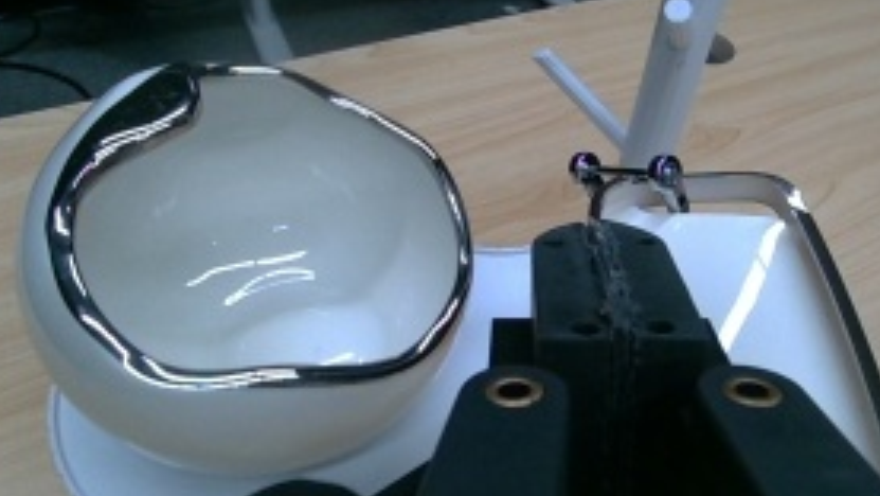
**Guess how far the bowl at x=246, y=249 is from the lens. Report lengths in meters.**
The depth is 0.262m.

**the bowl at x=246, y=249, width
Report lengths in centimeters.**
About 11.8cm across.

